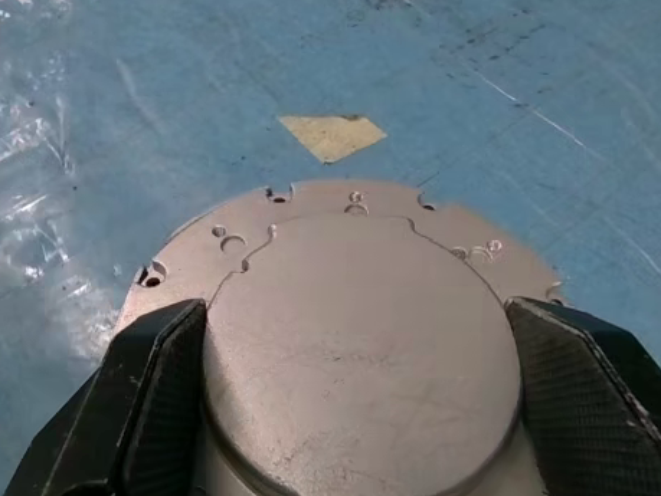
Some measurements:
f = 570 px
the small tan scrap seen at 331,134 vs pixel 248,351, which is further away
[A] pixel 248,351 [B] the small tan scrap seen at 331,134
B
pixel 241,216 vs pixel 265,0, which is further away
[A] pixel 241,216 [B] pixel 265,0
B
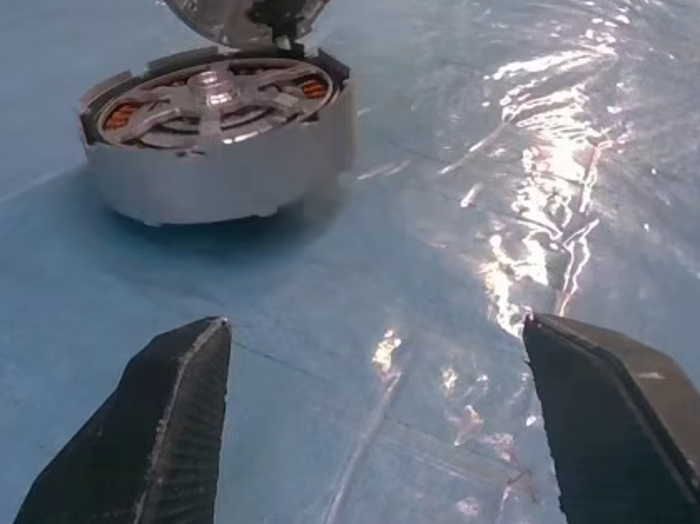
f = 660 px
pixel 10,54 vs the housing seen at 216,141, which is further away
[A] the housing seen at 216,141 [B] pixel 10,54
B
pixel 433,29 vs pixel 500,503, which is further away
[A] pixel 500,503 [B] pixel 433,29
B
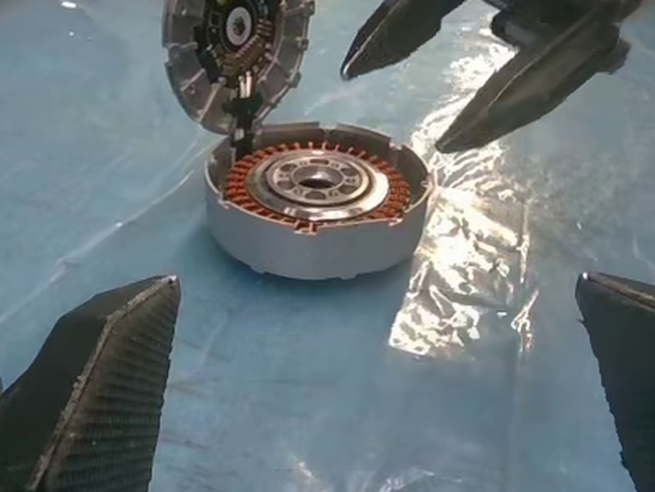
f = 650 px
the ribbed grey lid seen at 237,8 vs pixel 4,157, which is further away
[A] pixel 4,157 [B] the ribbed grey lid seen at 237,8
A
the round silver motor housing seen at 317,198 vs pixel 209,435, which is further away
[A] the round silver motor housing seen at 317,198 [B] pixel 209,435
A
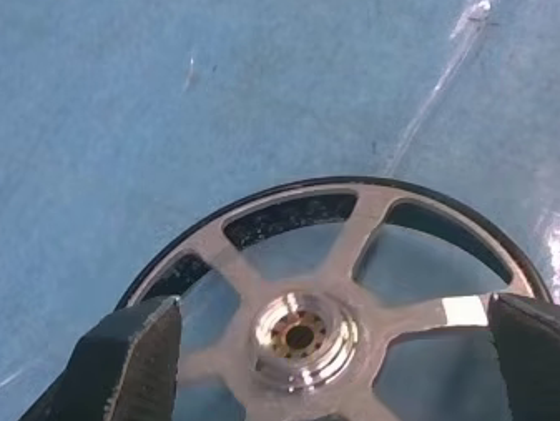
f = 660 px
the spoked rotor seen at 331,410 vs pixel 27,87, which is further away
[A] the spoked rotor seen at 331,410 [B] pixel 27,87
B
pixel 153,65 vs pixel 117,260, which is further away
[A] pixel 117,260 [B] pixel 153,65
B
